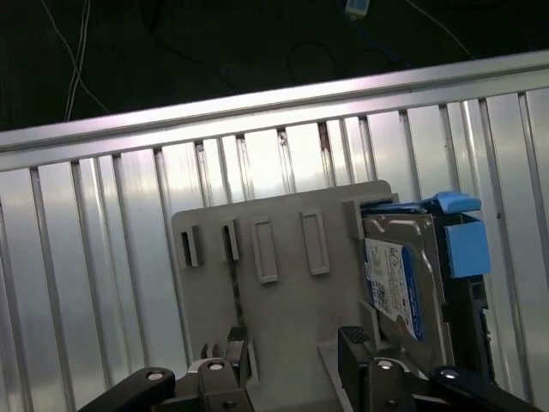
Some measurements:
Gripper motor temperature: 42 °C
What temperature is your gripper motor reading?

My gripper motor is reading 42 °C.

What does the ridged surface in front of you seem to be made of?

Silvery metal, probably aluminium

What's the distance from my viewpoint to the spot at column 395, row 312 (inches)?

9.3 inches

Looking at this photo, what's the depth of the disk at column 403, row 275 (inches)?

8.4 inches

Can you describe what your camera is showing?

My gripper is in front of a grey slotted fixture holding a hard drive with a blue-tabbed black part beside it, all on a ridged metal surface.

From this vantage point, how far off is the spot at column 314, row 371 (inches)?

12.4 inches

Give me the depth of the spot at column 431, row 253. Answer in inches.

7.0 inches

